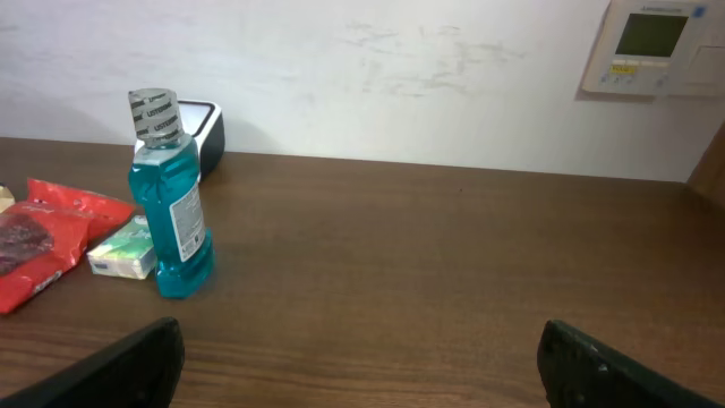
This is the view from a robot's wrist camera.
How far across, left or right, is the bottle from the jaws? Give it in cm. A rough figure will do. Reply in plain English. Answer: The left-right offset of the bottle with respect to the end effector is 15 centimetres left.
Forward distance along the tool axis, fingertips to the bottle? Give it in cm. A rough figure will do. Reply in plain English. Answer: Depth-wise, along the approach, the bottle lies in front of the fingers by 18 centimetres.
